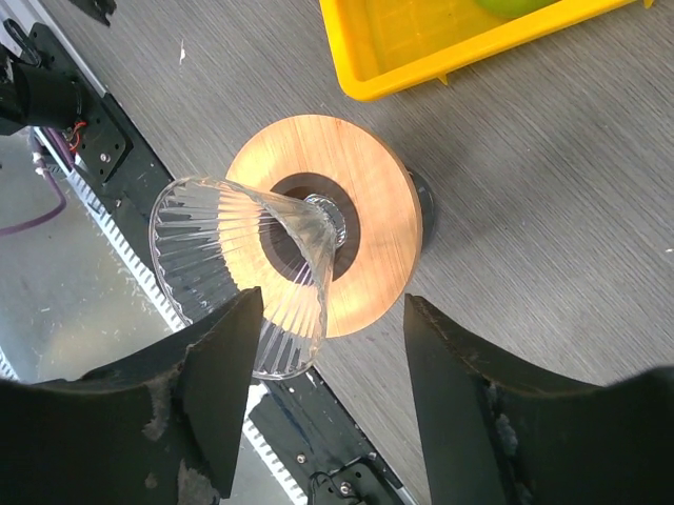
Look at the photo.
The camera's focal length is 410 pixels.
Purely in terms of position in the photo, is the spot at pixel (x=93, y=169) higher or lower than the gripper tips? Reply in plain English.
In the photo, the spot at pixel (x=93, y=169) appears higher than the gripper tips.
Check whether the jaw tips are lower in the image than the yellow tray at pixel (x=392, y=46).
Yes.
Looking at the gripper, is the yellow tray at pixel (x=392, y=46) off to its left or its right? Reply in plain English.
Measured against the claw, the yellow tray lies right.
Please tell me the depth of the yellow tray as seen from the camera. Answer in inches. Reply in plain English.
The yellow tray appears at a camera distance of 13 in.
